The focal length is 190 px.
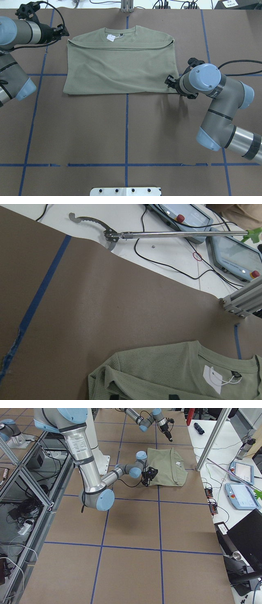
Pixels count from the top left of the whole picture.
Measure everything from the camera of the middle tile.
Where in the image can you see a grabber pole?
(163, 233)

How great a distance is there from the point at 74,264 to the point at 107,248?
0.724 ft

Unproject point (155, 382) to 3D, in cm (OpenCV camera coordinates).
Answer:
(3.8, 12.2, 29.1)

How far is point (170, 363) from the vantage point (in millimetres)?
315

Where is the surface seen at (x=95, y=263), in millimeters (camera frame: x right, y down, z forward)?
(-67, -74, 352)

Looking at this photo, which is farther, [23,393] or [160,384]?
[160,384]

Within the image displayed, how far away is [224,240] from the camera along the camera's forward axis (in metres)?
0.801

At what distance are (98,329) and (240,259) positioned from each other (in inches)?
28.75

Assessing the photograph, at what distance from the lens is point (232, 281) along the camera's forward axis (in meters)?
0.721

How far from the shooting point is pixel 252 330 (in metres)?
0.454

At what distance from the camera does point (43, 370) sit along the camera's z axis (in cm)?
23.5

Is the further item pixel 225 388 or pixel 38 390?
pixel 225 388

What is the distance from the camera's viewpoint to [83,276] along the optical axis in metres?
0.327

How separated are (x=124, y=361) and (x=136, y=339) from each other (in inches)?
1.68

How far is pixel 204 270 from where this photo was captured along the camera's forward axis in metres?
0.682

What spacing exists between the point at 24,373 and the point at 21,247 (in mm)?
199

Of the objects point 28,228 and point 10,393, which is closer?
point 10,393

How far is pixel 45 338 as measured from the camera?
10.02 inches
